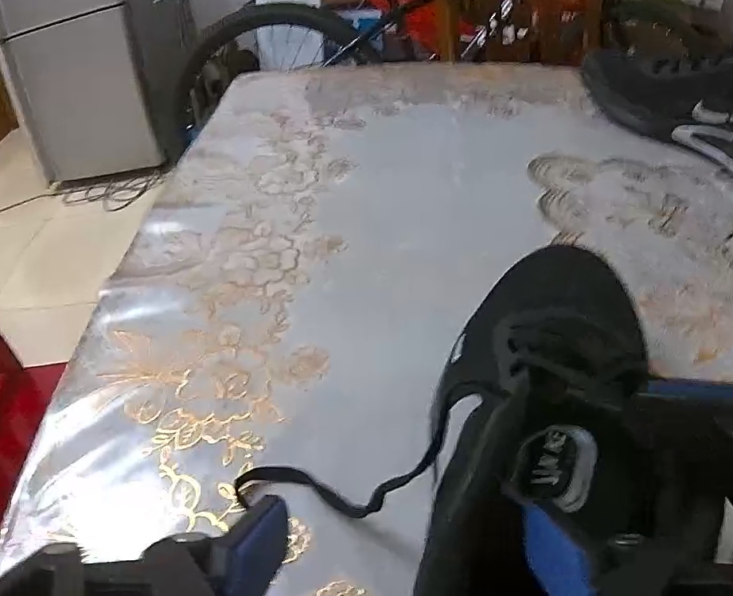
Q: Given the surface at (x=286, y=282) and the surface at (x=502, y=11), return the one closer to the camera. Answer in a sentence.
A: It's the surface at (x=286, y=282).
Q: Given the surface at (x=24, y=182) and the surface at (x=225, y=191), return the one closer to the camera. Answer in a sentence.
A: It's the surface at (x=225, y=191).
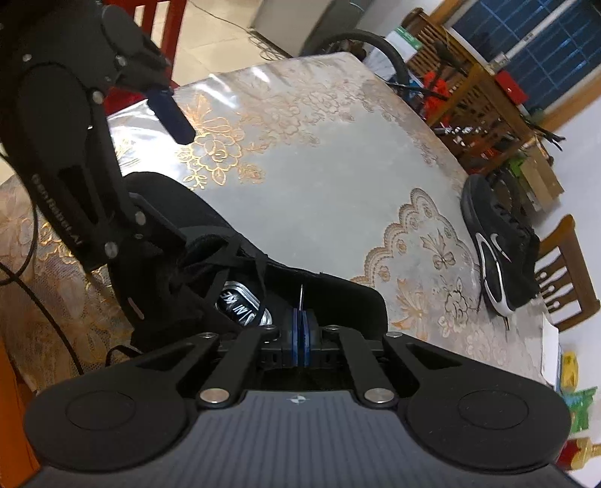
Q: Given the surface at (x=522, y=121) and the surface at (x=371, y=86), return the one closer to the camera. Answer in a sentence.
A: It's the surface at (x=371, y=86).
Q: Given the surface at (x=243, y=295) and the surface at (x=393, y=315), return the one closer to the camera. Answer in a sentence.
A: It's the surface at (x=243, y=295).
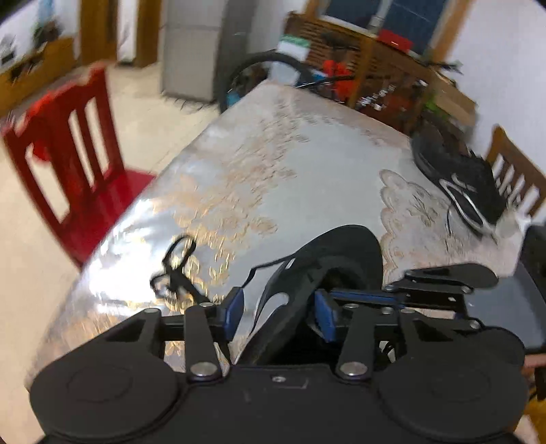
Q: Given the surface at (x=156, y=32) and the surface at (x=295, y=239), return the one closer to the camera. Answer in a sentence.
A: It's the surface at (x=295, y=239).
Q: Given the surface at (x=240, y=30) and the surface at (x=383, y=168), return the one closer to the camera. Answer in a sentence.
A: It's the surface at (x=383, y=168).
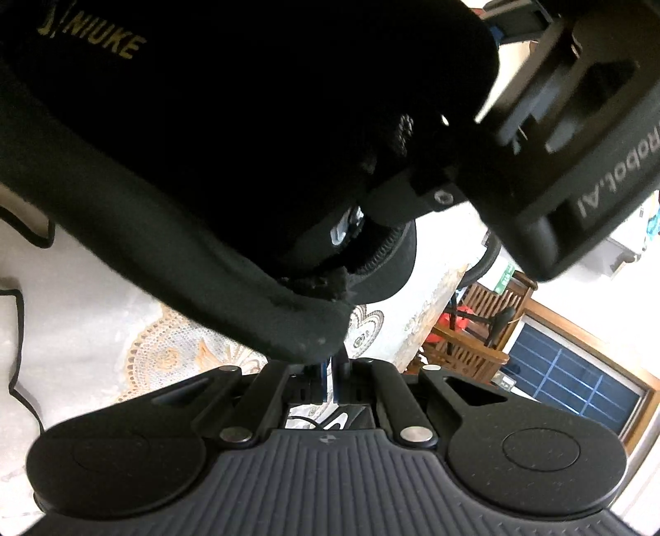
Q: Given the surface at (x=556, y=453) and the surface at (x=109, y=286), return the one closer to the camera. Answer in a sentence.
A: It's the surface at (x=556, y=453).
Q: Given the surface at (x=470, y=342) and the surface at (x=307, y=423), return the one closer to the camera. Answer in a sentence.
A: It's the surface at (x=307, y=423).
